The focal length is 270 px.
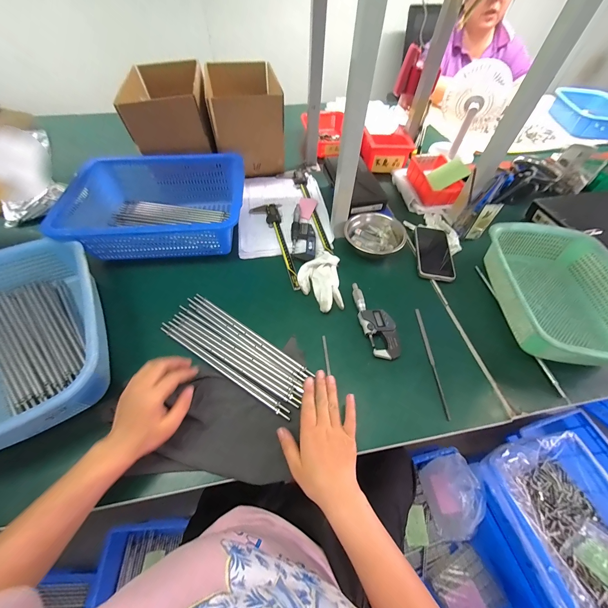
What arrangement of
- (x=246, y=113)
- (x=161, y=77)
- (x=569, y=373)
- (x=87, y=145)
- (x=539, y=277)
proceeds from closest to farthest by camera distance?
(x=569, y=373) → (x=539, y=277) → (x=246, y=113) → (x=161, y=77) → (x=87, y=145)

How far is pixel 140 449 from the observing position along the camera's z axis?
12.45 inches

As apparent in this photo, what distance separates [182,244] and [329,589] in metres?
0.560

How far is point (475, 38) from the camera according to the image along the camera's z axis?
38.95 inches

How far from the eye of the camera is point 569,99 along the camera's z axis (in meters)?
0.976

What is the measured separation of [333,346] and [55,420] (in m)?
0.407

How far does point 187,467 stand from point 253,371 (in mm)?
151

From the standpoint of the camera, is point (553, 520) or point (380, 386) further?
point (553, 520)

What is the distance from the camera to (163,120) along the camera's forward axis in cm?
62.2

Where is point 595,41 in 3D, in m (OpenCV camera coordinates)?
(1.495, -1.346, 1.371)

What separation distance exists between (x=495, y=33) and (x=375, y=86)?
1.591 feet

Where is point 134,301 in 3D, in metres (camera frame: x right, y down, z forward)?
(-0.318, -0.004, 0.502)

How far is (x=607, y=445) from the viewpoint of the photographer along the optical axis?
921mm

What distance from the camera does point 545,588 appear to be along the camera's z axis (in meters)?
0.624

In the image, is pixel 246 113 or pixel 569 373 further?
pixel 246 113

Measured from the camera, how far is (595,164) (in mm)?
674

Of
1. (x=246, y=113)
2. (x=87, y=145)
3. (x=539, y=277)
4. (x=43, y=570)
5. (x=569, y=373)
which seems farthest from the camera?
(x=87, y=145)

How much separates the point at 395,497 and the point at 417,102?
0.929 meters

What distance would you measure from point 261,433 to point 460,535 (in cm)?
73.8

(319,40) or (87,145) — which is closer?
(319,40)

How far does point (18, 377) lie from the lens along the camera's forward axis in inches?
15.28

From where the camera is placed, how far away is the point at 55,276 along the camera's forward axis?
0.492 metres

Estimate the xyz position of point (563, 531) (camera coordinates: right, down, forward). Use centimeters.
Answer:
(66.7, 58.5, 68.8)
